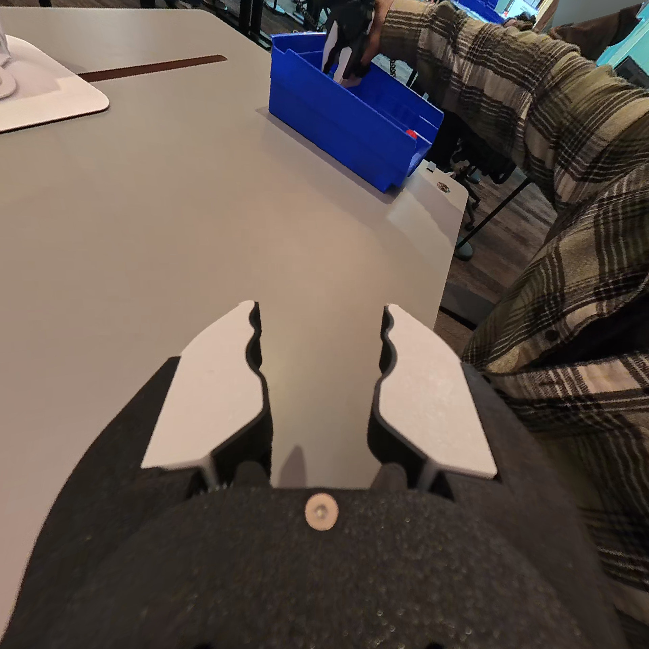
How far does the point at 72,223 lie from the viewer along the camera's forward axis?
26.5cm

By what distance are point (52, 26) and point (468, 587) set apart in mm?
741

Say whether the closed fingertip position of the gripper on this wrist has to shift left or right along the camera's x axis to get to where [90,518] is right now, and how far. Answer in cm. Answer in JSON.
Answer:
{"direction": "left", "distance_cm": 4.3}

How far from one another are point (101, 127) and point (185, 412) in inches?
17.74

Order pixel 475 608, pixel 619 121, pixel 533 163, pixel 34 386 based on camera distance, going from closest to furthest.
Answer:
pixel 475 608
pixel 34 386
pixel 619 121
pixel 533 163

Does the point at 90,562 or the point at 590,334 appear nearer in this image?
the point at 90,562

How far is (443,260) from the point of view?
1.531 ft

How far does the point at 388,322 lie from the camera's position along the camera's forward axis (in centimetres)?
11.5

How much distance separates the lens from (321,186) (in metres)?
0.447

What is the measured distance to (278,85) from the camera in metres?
0.462

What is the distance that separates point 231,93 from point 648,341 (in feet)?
2.186

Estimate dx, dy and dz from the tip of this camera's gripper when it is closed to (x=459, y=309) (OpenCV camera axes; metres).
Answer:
(0.248, -0.018, 0.355)

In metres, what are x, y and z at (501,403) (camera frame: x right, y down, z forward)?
(0.050, 0.022, 0.076)

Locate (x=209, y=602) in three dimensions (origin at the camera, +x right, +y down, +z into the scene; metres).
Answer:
(-0.017, 0.040, 0.039)

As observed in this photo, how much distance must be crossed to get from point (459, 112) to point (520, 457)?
1.954ft

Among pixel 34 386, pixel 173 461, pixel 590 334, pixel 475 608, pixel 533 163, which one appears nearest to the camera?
pixel 475 608

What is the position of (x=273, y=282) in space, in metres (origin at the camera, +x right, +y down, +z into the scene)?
(-0.059, -0.049, 0.317)

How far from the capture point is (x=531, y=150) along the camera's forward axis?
1.339ft

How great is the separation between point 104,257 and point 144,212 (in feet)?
0.241

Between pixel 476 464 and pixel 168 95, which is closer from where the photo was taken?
pixel 476 464

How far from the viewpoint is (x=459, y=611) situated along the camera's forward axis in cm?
3.9

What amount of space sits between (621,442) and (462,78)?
1.730 ft

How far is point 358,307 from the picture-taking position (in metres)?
0.345

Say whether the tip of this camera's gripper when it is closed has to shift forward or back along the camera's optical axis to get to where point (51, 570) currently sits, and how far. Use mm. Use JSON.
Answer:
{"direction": "back", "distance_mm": 99}

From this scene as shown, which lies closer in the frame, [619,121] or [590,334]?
[590,334]

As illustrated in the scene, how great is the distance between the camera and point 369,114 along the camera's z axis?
424 mm

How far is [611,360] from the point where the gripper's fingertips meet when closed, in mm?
250
